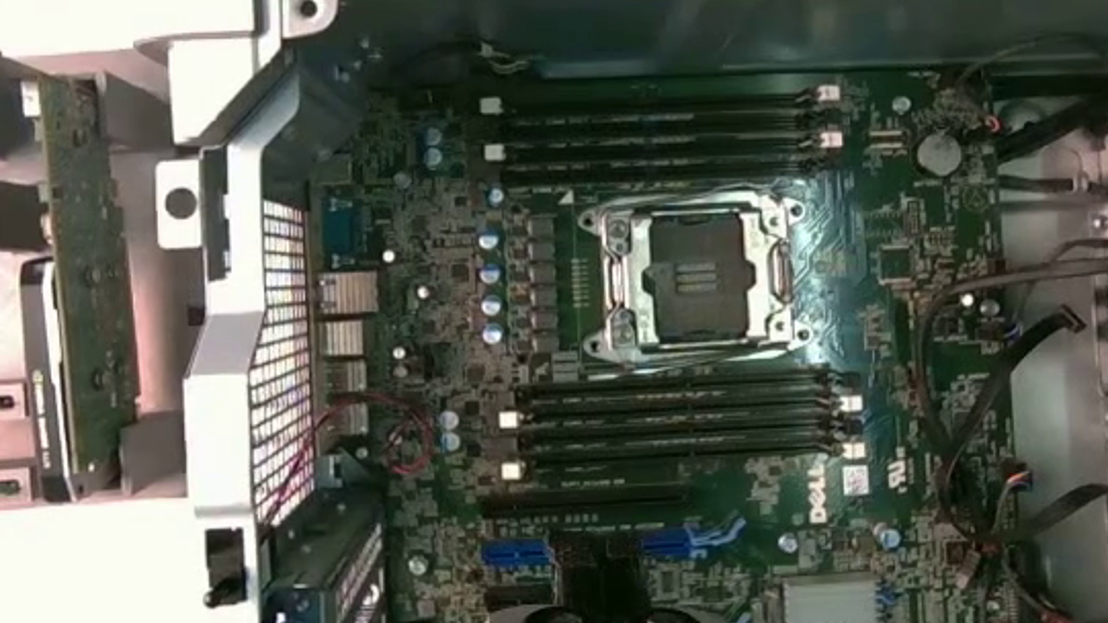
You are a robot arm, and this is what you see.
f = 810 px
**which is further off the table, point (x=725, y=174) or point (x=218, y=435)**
Point (x=218, y=435).

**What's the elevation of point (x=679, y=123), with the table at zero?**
Approximately 2 centimeters.

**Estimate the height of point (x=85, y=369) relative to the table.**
Approximately 7 centimeters.

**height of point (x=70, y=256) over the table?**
Approximately 7 centimeters.

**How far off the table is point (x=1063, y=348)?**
Approximately 0 centimeters.

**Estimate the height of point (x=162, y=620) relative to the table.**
Approximately 0 centimeters.

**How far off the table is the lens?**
Approximately 38 centimeters.

